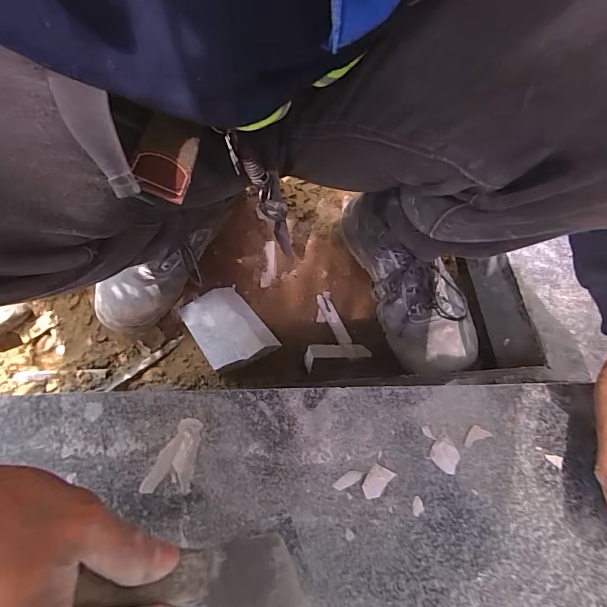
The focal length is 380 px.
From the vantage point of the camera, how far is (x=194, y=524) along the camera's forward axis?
26.6 centimetres

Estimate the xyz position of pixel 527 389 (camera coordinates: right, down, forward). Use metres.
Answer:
(0.179, 0.068, 0.304)

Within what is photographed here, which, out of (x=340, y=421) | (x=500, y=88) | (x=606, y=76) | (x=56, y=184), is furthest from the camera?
(x=340, y=421)

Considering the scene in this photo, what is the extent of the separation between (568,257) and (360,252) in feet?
0.804

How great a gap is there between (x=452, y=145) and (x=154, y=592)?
263mm

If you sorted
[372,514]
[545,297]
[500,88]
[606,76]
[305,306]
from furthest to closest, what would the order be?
1. [305,306]
2. [545,297]
3. [372,514]
4. [500,88]
5. [606,76]

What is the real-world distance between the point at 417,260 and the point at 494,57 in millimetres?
314

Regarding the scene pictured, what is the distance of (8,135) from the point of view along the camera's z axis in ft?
0.560

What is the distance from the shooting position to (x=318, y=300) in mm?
541

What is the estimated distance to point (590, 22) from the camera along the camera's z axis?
110 mm

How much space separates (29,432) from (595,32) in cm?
39.1

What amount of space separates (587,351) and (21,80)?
465 mm

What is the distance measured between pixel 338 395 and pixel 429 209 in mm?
155

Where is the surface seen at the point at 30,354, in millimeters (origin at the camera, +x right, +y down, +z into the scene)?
(-386, 71, 538)

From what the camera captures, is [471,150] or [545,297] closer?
[471,150]

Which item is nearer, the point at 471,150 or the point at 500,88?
the point at 500,88

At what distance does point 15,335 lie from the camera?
0.554 m

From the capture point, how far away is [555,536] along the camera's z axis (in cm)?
26.1

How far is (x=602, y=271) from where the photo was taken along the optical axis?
0.900 feet

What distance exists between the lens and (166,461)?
28.3 centimetres

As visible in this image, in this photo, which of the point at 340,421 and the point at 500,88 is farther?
the point at 340,421

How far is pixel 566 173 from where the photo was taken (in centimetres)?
13.9

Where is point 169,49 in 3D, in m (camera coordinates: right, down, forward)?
(-0.059, -0.113, 0.169)
